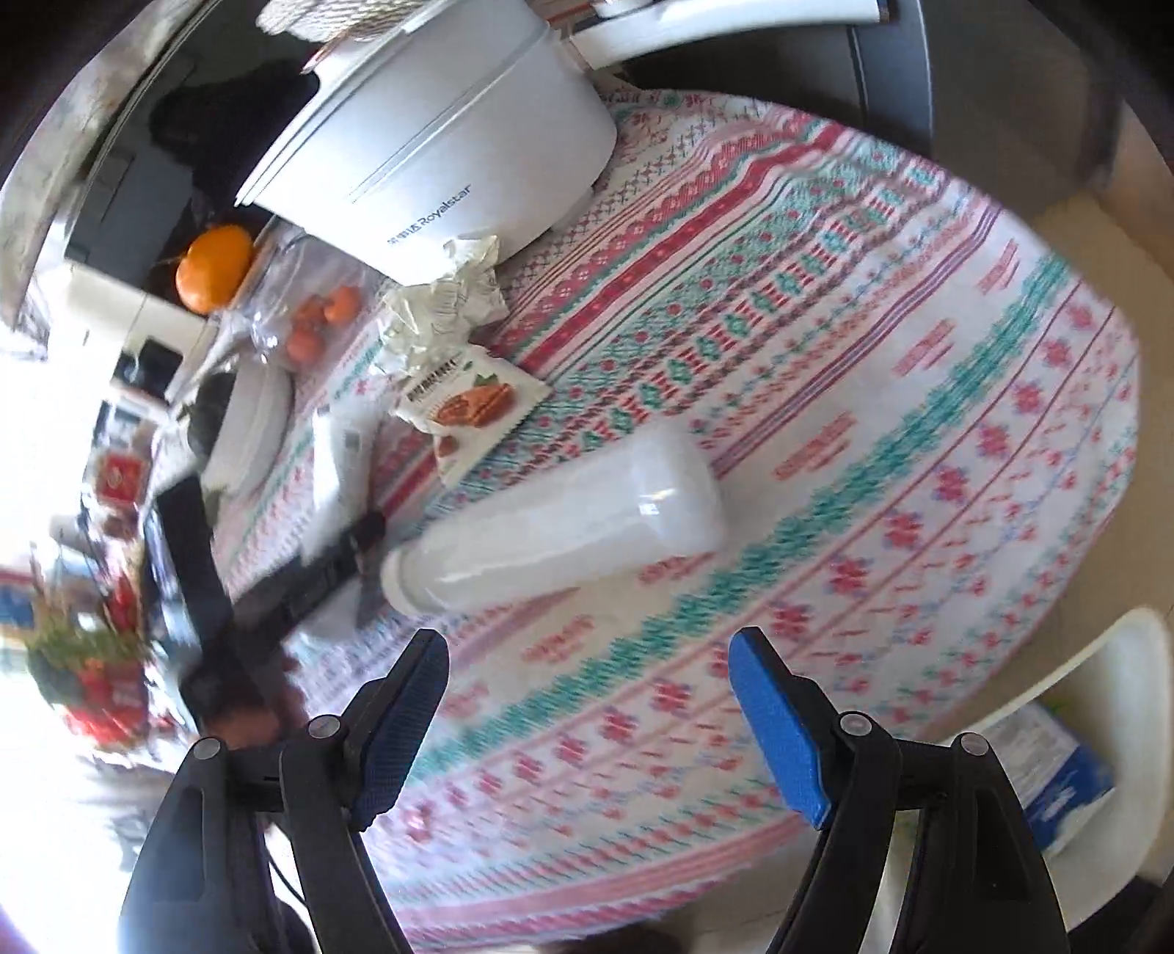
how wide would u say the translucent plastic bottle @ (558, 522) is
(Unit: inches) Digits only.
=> 1.9
